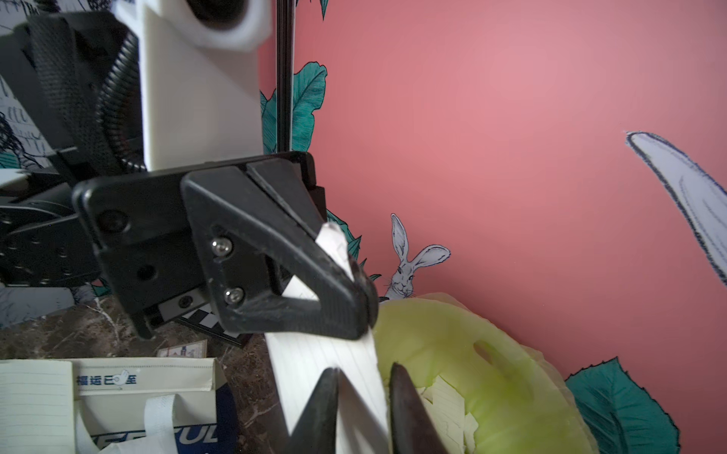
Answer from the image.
Query: If a robot told to pick up whichever of the receipt @ <314, 365> or the green liner @ <471, 354> is on the right grabbed the wrong one, which did it grab?
Result: the receipt
Query: To find the green liner @ <471, 354> in the image after spotting the receipt @ <314, 365>, should I look right or left?
Result: right
